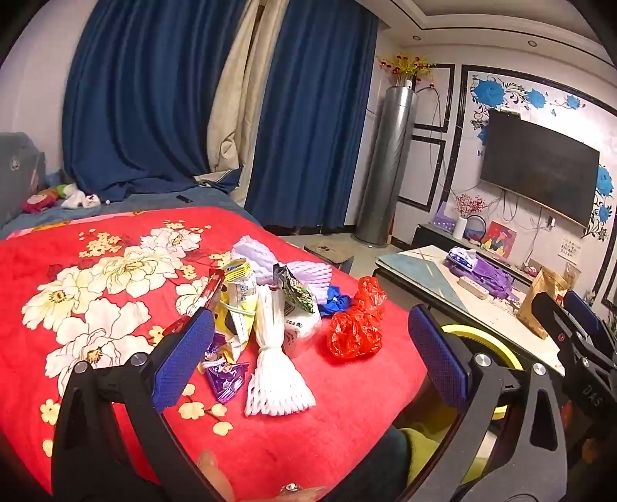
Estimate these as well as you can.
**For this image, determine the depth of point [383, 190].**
About 2.35 m.

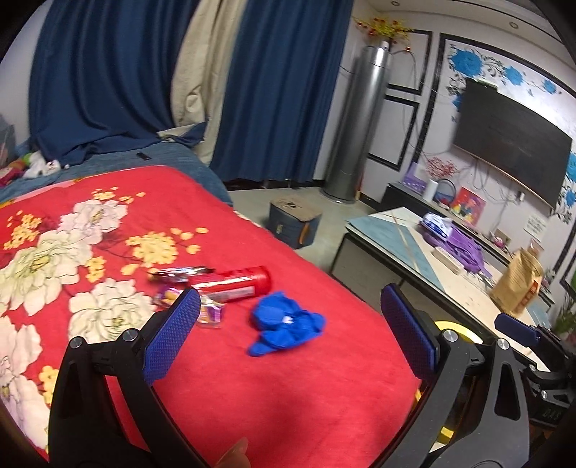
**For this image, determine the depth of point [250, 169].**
About 1.93 m.

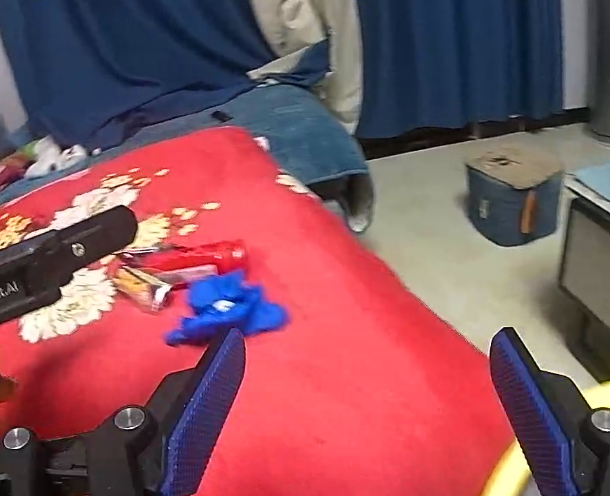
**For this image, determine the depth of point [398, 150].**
About 2.02 m.

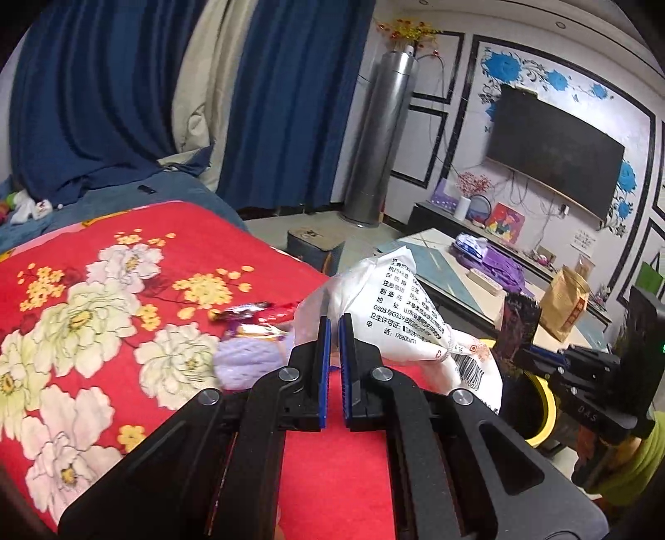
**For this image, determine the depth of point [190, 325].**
About 0.26 m.

